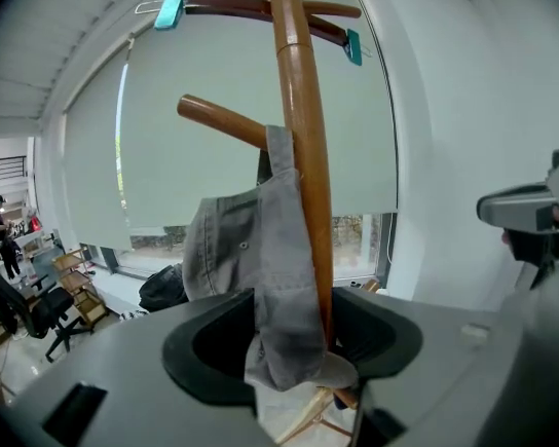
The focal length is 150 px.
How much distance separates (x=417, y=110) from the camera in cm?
39.6

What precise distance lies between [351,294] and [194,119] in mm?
150

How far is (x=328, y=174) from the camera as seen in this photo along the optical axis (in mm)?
124

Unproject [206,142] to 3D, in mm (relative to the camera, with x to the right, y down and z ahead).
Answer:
(-375, -401, 686)

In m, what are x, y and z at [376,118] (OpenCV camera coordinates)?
(0.445, -0.484, 0.547)

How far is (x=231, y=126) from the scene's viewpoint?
3.69 inches

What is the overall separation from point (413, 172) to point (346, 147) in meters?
0.326

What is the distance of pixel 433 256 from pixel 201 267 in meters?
0.747

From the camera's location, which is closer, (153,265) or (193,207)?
(193,207)

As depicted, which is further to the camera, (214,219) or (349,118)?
(349,118)

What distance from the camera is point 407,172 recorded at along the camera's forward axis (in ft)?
1.849

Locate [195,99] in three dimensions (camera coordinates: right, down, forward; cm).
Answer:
(-6.0, -8.5, 8.2)

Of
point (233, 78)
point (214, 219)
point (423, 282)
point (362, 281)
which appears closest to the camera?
point (214, 219)

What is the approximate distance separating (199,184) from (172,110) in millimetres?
471

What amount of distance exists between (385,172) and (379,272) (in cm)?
62.4

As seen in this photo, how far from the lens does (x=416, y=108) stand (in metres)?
0.398

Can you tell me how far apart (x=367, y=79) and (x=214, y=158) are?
848 mm

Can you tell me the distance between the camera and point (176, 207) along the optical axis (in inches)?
32.04

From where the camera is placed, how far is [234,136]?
99 millimetres

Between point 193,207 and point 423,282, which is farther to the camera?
point 193,207

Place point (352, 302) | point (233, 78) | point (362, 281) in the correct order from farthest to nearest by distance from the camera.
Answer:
1. point (362, 281)
2. point (233, 78)
3. point (352, 302)

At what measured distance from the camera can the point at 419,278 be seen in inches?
20.57

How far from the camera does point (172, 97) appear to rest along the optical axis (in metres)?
0.627
